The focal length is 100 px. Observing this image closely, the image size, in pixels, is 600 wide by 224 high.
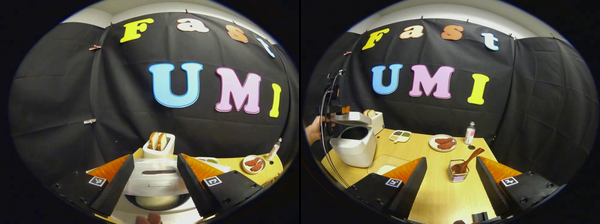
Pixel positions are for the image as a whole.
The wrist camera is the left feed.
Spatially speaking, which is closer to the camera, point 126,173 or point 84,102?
point 126,173

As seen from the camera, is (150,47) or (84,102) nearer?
(150,47)

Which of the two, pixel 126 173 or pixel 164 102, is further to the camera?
pixel 164 102

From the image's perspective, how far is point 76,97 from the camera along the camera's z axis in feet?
2.00

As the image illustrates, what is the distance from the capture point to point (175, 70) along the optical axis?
52.6 cm

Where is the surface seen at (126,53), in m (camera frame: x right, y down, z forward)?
(-0.171, -0.482, 0.596)

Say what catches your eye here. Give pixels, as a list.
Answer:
- toaster (157, 155)

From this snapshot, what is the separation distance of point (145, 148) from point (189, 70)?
0.53 m

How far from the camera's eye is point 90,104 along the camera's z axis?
0.72 meters

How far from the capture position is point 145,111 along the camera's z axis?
639mm

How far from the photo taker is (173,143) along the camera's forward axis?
46.7 centimetres

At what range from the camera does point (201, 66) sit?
1.534ft

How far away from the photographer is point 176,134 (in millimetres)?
599

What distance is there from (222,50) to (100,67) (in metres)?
0.92

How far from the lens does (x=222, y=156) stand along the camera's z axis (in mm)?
508

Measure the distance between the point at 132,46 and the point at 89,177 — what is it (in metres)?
0.80

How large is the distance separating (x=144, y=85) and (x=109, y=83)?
28.4cm

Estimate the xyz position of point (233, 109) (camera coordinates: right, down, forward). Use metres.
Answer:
(0.507, -0.018, 0.440)
